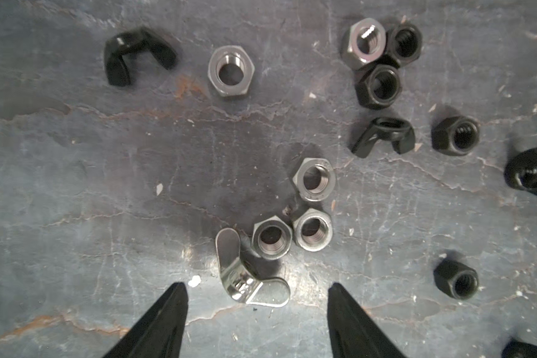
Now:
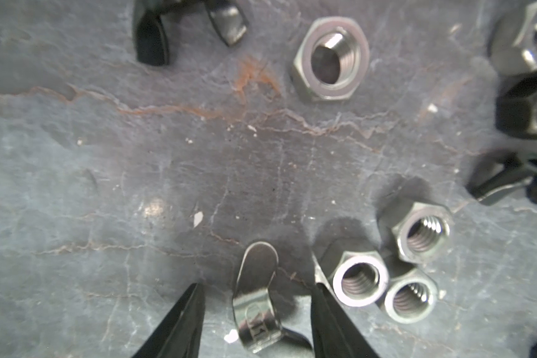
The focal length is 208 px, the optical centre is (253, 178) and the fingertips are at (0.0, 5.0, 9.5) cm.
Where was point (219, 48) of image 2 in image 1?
[163, 71]
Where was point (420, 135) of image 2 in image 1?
[307, 114]
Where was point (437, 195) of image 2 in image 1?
[329, 155]
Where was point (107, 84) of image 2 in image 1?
[90, 101]
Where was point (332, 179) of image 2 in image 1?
[251, 151]
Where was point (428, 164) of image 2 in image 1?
[317, 134]
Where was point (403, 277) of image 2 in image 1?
[305, 215]
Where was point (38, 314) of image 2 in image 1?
[44, 276]
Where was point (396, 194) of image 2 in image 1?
[299, 157]
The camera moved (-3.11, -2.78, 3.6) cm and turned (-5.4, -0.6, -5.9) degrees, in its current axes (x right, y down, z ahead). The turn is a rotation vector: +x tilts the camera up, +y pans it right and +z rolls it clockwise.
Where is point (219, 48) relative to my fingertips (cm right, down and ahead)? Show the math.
In image 1: (163, 71)
Lens distortion: small
Without the rotation = (163, 71) rotated by (5.4, 0.6, 5.9) degrees = (174, 36)
Parallax in x = 174 - 219 = -45 px
Pixels from centre = 174 - 253 = -79 px
Depth = (focal length × move right - pixels from centre × move ahead) / parallax = (208 × (-3.11) - (-79) × 3.6) / (-45) = (-646.88 - (-284.4)) / (-45) = -362.48 / (-45) = 8.1 cm
Right of the camera ≈ -1.3 cm
Down from the camera ≈ -4.7 cm
Offset = (right, down, depth) - fingertips = (-1.3, -4.7, 8.1) - (0.0, 5.0, 9.5) = (-1.3, -9.7, -1.4) cm
Is that point where the fingertips would close? no
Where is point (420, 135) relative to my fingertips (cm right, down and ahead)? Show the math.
In image 1: (307, 114)
Lens distortion: small
Without the rotation = (307, 114) rotated by (5.4, 0.6, 5.9) degrees = (319, 98)
Parallax in x = 319 - 420 = -101 px
Pixels from centre = 319 - 253 = 66 px
Depth = (focal length × move right - pixels from centre × move ahead) / parallax = (208 × (-3.11) - 66 × 3.6) / (-101) = (-646.88 - 237.6) / (-101) = -884.48 / (-101) = 8.8 cm
Right of the camera = (x - centre x) × depth / focal length = (420 - 253) × 8.8 / 208 = 7.1 cm
Down from the camera = (y - centre y) × depth / focal length = (135 - 178) × 8.8 / 208 = -1.8 cm
Offset = (right, down, depth) - fingertips = (7.1, -1.8, 8.8) - (0.0, 5.0, 9.5) = (7.1, -6.8, -0.7) cm
Is that point where the fingertips would close? no
